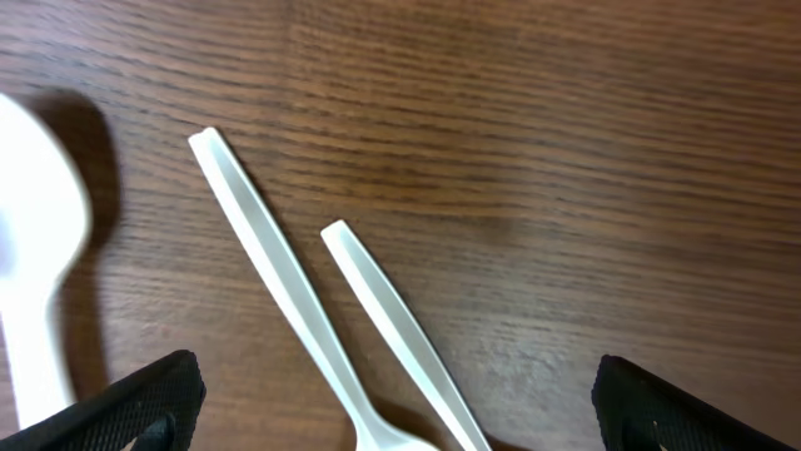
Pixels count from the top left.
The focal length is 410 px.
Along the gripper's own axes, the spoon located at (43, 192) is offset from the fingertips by 9 cm to the left, 4 cm up and 2 cm forward.
